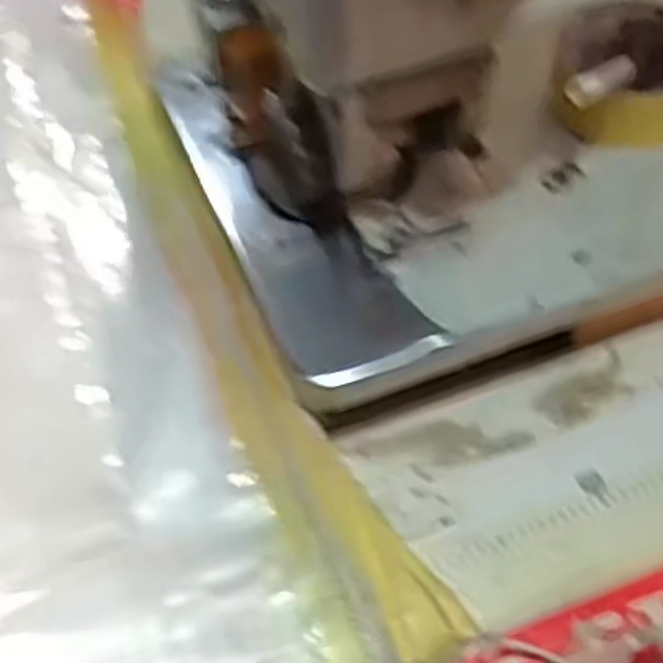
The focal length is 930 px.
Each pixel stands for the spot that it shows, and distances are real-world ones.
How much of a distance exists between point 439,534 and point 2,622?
175mm

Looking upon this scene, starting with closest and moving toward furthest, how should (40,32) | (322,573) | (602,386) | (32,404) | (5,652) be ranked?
1. (5,652)
2. (322,573)
3. (32,404)
4. (602,386)
5. (40,32)

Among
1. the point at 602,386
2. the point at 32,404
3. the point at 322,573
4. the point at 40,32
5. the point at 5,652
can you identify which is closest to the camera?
the point at 5,652

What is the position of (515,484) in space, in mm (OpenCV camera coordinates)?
(82, 68, 405)

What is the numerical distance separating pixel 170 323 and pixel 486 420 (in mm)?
152

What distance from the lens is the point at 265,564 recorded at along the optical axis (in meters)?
0.356

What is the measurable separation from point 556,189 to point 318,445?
0.572 feet

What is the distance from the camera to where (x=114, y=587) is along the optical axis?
341 mm

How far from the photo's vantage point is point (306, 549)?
1.187ft

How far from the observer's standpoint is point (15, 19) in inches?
21.34

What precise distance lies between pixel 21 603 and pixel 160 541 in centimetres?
5.4

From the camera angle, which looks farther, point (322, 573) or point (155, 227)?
point (155, 227)

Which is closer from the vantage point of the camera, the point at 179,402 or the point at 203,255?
the point at 179,402

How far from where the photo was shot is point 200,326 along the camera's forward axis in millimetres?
426

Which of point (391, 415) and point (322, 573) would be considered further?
point (391, 415)

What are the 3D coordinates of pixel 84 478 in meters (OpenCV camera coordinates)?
(-0.098, 0.059, 0.372)

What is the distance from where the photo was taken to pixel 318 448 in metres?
0.395

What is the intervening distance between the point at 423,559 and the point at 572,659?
0.236ft

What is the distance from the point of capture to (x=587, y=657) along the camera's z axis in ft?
1.165

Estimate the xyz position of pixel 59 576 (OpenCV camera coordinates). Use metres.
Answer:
(-0.100, 0.090, 0.340)

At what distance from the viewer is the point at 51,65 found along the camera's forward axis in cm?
52.3

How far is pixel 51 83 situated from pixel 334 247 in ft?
0.616

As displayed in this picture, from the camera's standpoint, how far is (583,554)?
1.270 feet
